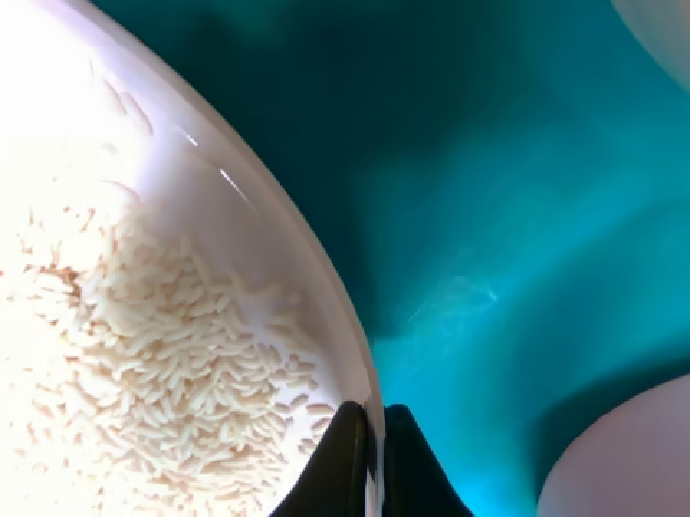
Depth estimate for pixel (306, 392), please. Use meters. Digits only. 0.102
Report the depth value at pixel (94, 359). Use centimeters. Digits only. 10.0
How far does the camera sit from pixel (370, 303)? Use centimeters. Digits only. 10.5
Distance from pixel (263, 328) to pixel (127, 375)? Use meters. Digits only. 0.031
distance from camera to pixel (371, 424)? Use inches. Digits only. 3.7
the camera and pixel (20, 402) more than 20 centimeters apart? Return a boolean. False
